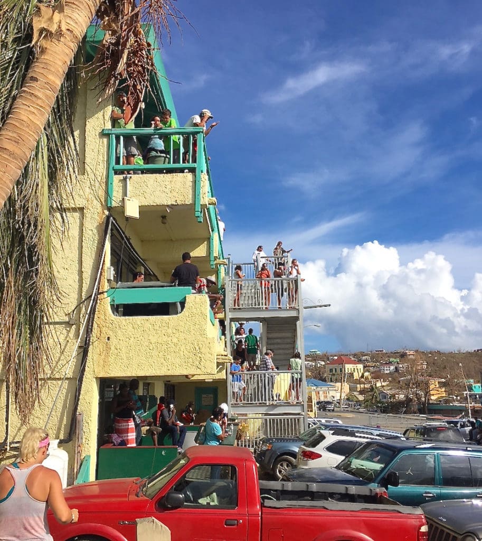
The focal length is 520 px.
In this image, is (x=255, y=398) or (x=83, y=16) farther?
(x=255, y=398)

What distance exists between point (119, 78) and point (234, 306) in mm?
10474

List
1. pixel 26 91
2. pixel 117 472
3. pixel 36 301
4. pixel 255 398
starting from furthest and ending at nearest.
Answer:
pixel 255 398 > pixel 117 472 > pixel 36 301 > pixel 26 91

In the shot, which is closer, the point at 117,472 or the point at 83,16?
the point at 83,16

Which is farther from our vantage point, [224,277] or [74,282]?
[224,277]

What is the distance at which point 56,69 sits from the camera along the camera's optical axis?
4816 millimetres

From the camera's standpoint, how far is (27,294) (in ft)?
19.4

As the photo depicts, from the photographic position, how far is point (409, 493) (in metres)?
7.17

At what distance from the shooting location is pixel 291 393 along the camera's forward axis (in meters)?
15.1

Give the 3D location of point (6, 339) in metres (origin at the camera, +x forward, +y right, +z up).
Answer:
(5.57, -2.52, -0.74)

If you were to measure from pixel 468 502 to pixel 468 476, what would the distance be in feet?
5.17

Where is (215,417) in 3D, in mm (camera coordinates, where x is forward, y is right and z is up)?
(9320, -465, -2632)

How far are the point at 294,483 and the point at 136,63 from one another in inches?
222

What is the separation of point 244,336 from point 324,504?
509 inches

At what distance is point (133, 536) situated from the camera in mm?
4621

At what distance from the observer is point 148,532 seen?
4.57 m

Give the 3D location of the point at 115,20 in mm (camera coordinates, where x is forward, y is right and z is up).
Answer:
(6047, -1464, 2907)

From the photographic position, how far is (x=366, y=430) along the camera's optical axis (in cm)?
1434

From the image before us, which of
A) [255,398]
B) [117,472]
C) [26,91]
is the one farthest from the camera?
[255,398]

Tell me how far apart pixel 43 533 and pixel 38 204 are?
3.09 metres

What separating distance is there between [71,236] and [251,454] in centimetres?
563

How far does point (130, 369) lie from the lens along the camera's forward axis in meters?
8.65

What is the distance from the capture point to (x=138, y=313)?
30.9 feet
